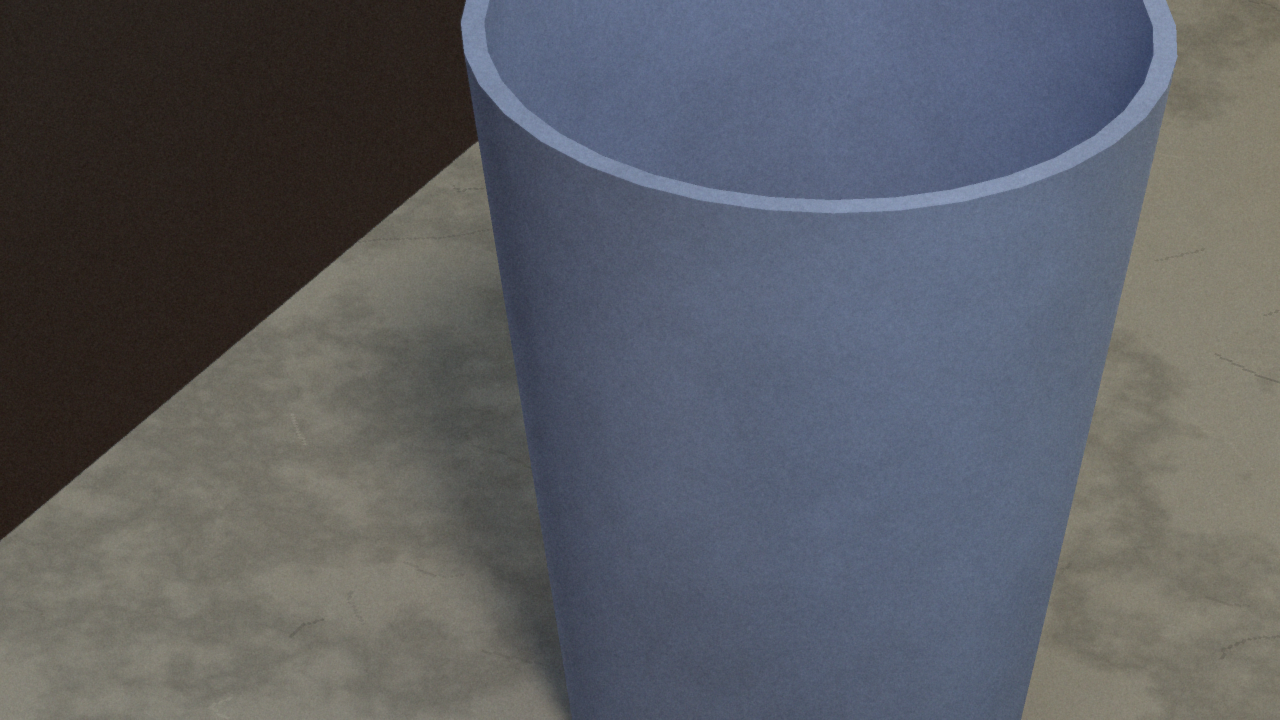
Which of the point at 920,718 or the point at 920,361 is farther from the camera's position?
the point at 920,718

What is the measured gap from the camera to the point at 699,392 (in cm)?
53.3

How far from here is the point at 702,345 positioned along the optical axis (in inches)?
20.77

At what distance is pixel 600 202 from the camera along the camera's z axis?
52.1cm

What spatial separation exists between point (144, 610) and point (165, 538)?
18 millimetres

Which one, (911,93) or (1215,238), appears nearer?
(911,93)

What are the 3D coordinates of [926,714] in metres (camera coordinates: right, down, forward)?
(0.038, 0.047, 0.572)

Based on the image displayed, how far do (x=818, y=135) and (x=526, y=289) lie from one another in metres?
0.07

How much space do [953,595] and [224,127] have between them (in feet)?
1.92

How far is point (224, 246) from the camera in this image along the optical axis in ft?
3.72

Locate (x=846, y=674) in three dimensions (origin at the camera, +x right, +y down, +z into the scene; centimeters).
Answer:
(2.7, 4.1, 56.2)

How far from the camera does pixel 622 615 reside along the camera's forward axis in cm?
56.8

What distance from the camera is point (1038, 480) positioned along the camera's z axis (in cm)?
55.6

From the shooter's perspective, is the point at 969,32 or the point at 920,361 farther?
the point at 969,32

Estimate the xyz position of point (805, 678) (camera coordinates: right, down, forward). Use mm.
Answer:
(22, 42, 562)

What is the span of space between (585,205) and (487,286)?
17.7 cm

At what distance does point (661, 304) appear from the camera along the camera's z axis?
1.726 feet

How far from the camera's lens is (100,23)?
1.05 m

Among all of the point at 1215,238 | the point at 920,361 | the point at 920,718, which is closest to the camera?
the point at 920,361

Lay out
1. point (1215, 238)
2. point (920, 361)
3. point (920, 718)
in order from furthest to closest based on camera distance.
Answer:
point (1215, 238) → point (920, 718) → point (920, 361)

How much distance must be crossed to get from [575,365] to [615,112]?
5.7cm

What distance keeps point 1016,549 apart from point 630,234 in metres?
0.08

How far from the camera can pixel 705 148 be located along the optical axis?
600mm
